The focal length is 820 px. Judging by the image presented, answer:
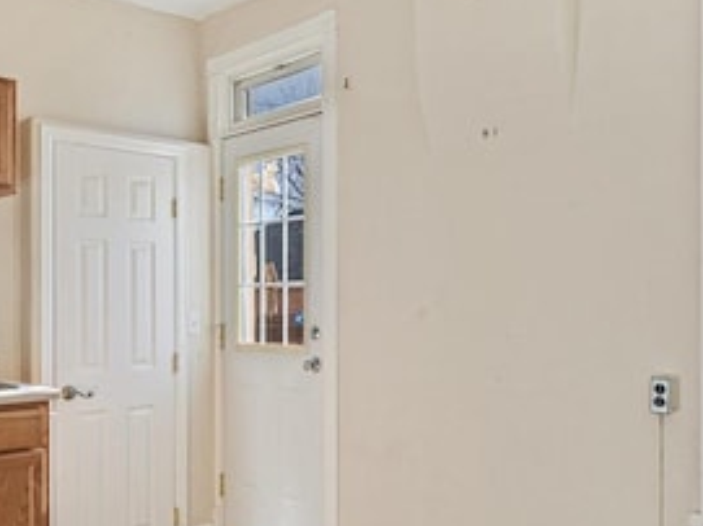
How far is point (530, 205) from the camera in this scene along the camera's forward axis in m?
3.02

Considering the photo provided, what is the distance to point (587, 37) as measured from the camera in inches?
113

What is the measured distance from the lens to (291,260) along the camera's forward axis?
13.3ft

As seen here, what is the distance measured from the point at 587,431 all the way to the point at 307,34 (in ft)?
7.26

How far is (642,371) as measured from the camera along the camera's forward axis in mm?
2726

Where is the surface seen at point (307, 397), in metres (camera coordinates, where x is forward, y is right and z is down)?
(3.92, -0.22, 0.65)

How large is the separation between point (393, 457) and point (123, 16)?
2.58 m

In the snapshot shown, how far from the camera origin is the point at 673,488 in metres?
2.65

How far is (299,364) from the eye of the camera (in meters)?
3.97

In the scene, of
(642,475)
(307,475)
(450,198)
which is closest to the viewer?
(642,475)

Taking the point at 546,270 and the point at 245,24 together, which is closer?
the point at 546,270

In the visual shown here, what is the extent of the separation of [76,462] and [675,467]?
259 centimetres

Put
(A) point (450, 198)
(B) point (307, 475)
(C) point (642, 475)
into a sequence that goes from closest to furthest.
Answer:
(C) point (642, 475), (A) point (450, 198), (B) point (307, 475)

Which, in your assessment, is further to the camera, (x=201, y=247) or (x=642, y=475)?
(x=201, y=247)

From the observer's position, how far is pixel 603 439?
111 inches

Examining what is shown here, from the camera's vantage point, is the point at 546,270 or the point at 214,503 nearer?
the point at 546,270

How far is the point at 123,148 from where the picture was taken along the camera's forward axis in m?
4.01

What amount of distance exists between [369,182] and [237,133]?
1.00 meters

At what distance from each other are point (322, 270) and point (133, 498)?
147cm

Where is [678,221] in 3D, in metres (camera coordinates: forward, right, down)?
(2.64, 1.02, -0.13)

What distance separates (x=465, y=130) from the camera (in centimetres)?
322

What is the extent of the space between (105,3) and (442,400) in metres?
2.59

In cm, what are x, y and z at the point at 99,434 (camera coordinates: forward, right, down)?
(388, -121, 82)
